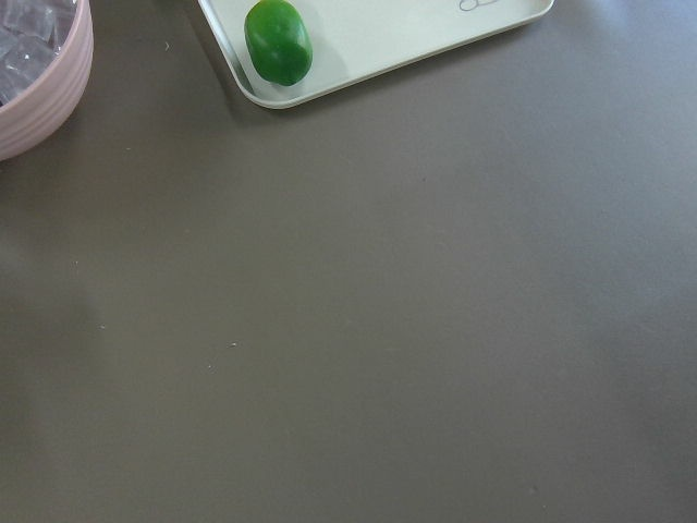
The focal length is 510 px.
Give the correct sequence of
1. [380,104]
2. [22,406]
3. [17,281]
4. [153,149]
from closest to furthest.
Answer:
[22,406] → [17,281] → [153,149] → [380,104]

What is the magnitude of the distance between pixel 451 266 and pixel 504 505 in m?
0.17

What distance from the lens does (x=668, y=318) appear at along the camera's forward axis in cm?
39.5

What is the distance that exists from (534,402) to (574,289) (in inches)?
3.73

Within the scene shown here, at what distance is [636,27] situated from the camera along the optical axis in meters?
0.47

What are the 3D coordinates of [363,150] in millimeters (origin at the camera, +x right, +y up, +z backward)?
(11, 91, -408)

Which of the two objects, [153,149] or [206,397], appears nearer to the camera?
[206,397]

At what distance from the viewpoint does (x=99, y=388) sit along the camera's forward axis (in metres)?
0.34

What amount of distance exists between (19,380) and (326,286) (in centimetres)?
21.4

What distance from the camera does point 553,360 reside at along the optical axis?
376 millimetres

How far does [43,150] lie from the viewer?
0.38 meters

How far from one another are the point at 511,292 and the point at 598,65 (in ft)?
0.77

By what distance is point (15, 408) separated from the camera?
32.9 centimetres

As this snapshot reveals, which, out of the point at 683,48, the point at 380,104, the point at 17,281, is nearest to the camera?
the point at 17,281

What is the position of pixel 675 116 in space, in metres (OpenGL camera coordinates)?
(0.292, 0.133, -0.450)

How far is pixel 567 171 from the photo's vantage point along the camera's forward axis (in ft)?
1.39

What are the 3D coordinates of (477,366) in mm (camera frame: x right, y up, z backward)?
(94, -74, -369)

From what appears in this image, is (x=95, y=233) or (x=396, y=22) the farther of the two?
(x=396, y=22)

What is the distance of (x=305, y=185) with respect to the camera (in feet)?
1.29

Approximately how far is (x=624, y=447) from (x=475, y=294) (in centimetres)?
15.1

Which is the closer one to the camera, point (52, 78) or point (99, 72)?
point (52, 78)

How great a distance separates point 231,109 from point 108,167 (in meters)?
0.10

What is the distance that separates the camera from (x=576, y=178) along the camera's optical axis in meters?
0.42
